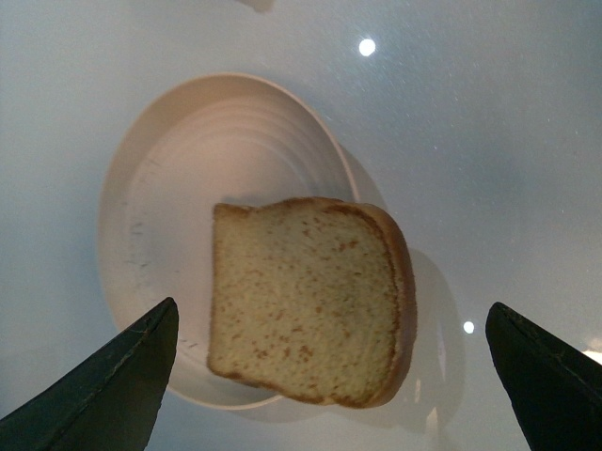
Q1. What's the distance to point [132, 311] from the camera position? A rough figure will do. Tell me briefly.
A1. The camera sees point [132, 311] at a depth of 11 inches.

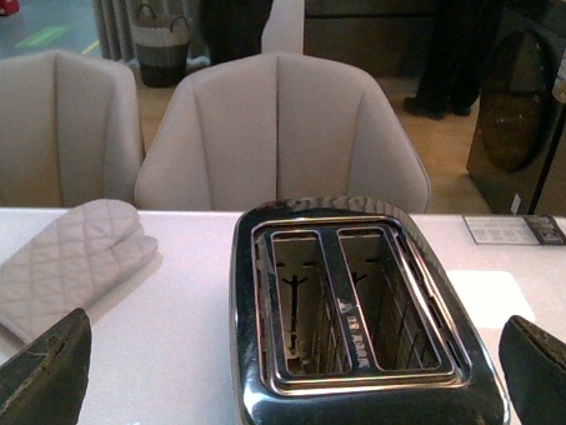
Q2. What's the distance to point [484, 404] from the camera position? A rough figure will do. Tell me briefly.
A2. The camera sees point [484, 404] at a depth of 11 inches.

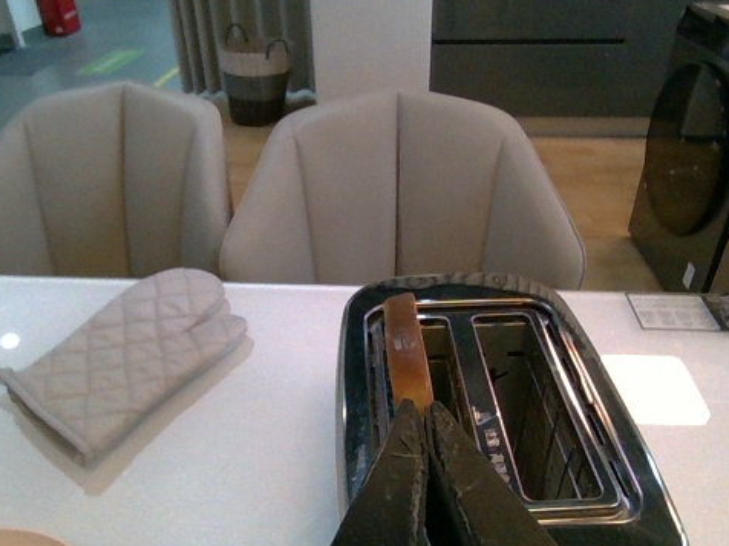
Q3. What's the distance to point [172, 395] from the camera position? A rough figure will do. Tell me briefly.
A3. The camera sees point [172, 395] at a depth of 24 inches.

